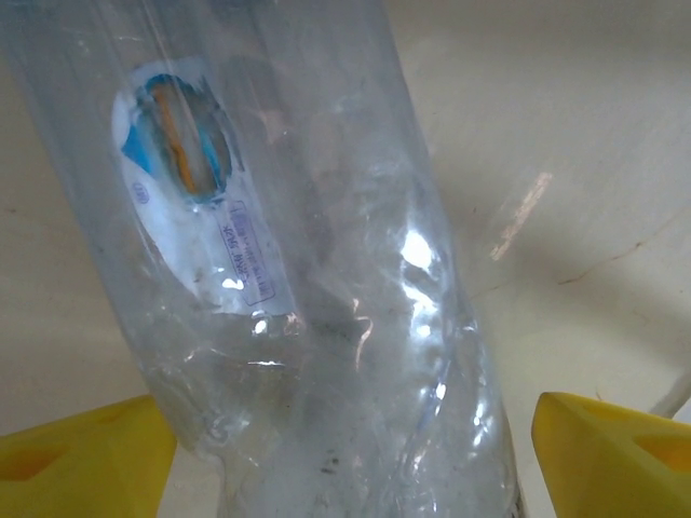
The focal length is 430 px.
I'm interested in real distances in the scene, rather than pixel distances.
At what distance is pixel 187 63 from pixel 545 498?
0.145m

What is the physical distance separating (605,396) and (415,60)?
97 millimetres

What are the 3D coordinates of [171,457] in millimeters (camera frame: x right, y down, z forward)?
(-39, 44, 94)

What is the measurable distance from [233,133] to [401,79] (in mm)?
40

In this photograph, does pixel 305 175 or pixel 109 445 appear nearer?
pixel 109 445

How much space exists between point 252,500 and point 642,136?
0.128 meters

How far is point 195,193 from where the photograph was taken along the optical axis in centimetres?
9.4

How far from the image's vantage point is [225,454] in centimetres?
10.4

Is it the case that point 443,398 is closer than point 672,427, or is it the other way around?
point 672,427

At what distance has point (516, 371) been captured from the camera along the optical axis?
10.9 cm

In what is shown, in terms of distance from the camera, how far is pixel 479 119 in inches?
3.80

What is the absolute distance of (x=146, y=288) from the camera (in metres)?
0.100

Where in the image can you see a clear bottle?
(314, 248)

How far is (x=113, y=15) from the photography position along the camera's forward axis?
0.303ft

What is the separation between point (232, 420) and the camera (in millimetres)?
102

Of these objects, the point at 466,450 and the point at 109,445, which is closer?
the point at 109,445

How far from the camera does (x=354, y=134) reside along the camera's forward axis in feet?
0.319

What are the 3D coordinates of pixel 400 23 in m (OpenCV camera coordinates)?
(0.012, -0.052, 0.093)
